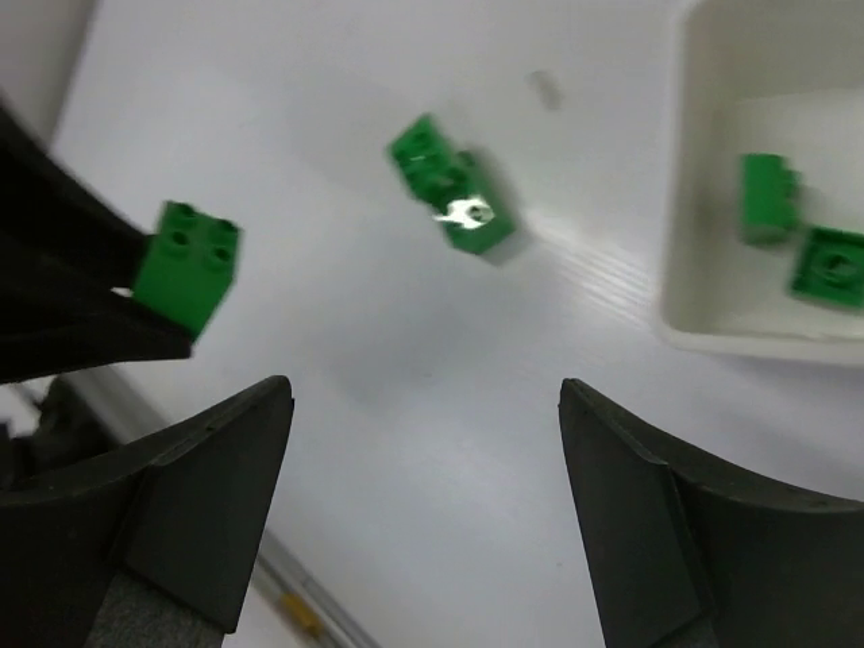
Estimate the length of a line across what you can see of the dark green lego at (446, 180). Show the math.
Actual size ≈ 8.6 cm
Endpoints: (407, 129), (495, 244)
Size in pixels = √((495 − 407)² + (244 − 129)²) = 145 px
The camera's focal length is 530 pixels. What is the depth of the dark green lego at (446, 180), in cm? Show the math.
Depth = focal length × actual size ÷ size in pixels = 530 × 8.6 ÷ 145 = 31.4 cm
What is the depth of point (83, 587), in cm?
6.5
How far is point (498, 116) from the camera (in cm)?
34.3
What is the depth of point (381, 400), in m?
0.38
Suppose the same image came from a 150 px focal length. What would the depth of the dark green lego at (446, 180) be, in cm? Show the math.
Depth = focal length × actual size ÷ size in pixels = 150 × 8.6 ÷ 145 = 8.9 cm
